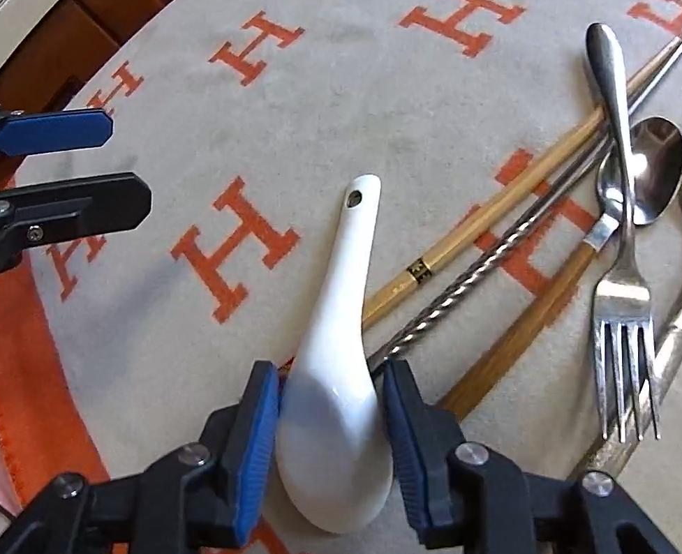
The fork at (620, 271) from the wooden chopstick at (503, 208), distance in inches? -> around 1.7 inches
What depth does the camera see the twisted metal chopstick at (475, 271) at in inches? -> around 5.0 inches
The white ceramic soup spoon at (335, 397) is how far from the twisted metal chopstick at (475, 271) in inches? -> around 2.3 inches
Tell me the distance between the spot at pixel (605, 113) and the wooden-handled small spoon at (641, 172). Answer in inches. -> around 1.2 inches
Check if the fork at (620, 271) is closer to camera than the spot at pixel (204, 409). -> yes
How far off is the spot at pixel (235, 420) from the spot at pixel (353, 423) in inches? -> around 1.3 inches
